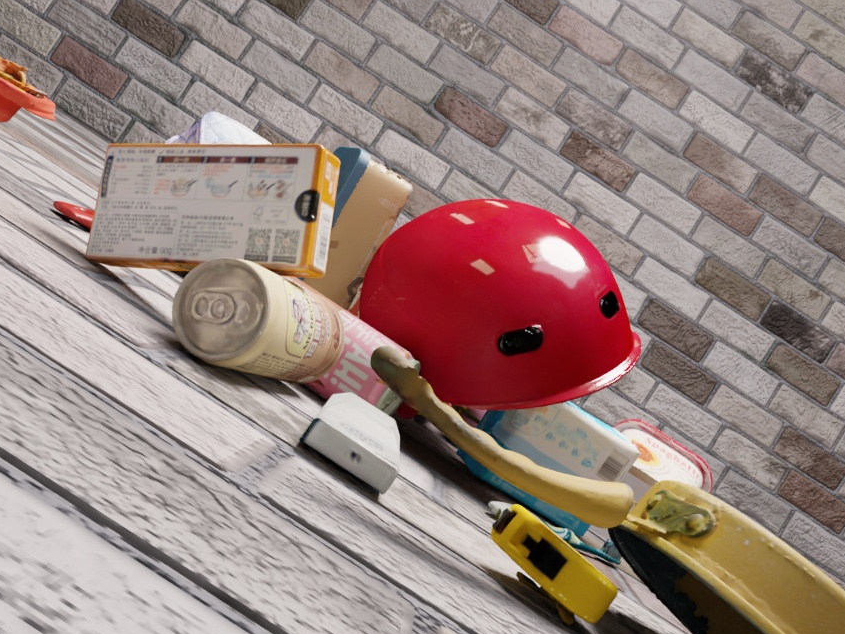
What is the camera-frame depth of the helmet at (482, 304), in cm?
70.8
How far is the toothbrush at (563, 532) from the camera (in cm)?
65.3
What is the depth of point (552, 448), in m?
0.718
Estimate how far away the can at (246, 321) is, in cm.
52.8
